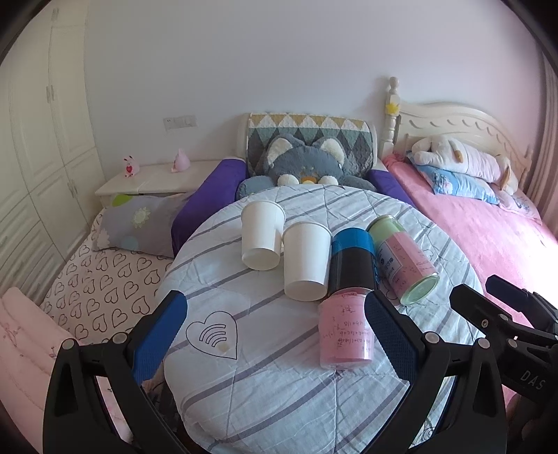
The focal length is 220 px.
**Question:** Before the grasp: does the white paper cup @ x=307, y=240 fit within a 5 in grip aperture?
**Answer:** yes

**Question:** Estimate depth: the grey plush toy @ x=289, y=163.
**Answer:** approximately 36.9 in

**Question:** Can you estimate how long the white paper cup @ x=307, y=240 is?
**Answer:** approximately 4.1 in

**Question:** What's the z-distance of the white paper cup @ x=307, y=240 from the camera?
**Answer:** approximately 10.6 in

